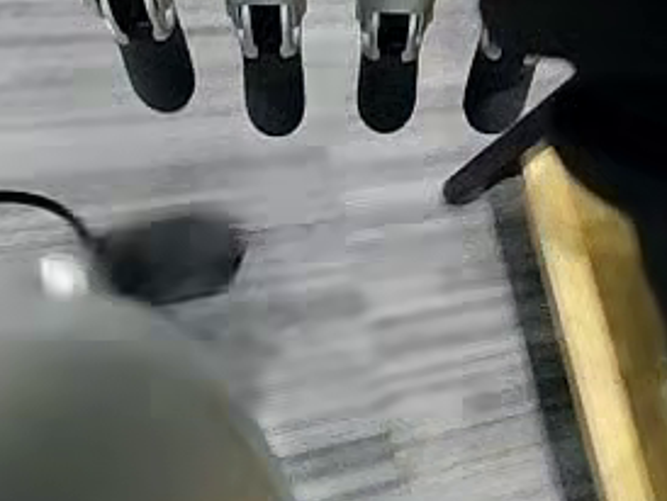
* **deeper of the surface at <607, 20> and the surface at <534, 380>:** The surface at <534, 380>
* **range to the surface at <641, 385>:** 60.6cm
* **real distance the surface at <191, 156> to the surface at <539, 288>:** 34.2cm
* **the surface at <648, 200>-the surface at <539, 288> closer to camera:** The surface at <648, 200>
